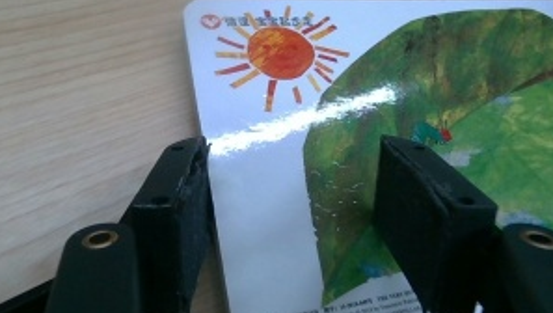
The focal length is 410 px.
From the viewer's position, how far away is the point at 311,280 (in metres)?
0.09

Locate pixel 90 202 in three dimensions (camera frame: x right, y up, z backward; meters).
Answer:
(-0.051, -0.012, -0.108)

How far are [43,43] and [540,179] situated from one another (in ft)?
0.51

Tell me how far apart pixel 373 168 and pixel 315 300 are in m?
0.04

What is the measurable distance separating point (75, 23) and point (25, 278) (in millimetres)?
85

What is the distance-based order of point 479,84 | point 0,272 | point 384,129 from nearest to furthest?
point 0,272 → point 384,129 → point 479,84

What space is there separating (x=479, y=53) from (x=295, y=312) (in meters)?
0.12

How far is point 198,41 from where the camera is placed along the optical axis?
0.416 feet

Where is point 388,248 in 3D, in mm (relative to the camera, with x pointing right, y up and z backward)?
(25, -21, -93)

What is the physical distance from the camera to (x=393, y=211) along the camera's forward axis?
0.293 feet

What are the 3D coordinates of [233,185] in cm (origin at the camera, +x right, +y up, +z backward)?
(-1.1, -0.7, -9.9)

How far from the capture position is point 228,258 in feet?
0.30

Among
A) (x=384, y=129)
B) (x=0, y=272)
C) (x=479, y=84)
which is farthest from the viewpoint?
(x=479, y=84)

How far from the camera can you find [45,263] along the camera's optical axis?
98 mm

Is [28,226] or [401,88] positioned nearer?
[28,226]

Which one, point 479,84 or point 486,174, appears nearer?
point 486,174

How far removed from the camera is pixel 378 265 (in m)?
0.10

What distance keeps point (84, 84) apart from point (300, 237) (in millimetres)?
83

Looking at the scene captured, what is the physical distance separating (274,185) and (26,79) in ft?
0.28

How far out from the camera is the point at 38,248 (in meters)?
0.10

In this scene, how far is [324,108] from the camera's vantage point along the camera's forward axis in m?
0.12

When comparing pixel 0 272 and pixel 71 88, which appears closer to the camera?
pixel 0 272

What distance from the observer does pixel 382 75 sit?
0.13 m
